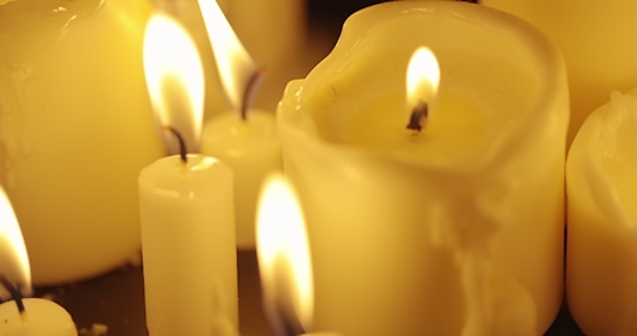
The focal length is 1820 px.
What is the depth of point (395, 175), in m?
0.42
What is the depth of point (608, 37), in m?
0.48
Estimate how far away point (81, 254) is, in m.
0.49
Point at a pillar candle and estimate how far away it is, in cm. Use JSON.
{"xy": [244, 160], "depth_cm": 48.8}
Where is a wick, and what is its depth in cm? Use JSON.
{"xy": [251, 91], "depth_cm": 49.5}
